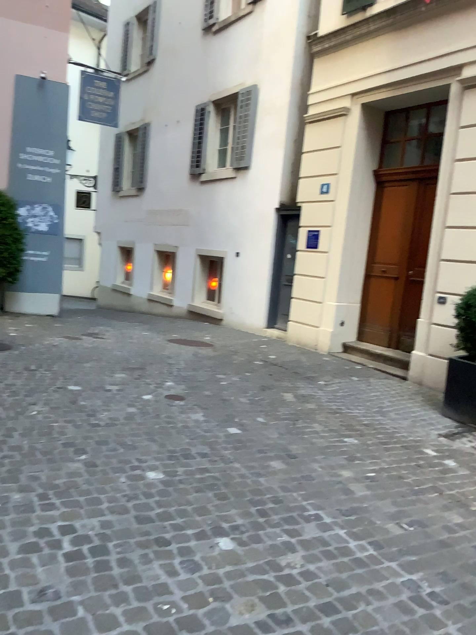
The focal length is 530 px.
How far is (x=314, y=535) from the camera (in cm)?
263

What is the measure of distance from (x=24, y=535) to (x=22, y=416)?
1.42 m

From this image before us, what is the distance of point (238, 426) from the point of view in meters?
4.13

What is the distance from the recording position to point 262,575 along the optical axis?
223cm

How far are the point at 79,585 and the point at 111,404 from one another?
223 centimetres

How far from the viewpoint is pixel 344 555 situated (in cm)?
249

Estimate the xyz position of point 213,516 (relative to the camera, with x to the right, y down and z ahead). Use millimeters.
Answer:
(-120, 1034, 2658)

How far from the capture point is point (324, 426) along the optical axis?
4402 millimetres

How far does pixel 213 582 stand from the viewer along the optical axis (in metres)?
2.12

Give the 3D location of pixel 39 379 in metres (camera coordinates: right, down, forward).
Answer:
(-1.66, 0.58, 4.43)

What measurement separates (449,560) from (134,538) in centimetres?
152

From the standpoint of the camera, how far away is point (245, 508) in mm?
2799

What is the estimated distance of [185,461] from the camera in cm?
326

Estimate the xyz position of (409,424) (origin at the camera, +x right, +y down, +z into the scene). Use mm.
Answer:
(1547, 1022, 4746)

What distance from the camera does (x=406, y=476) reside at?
362cm

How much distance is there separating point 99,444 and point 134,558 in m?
1.19
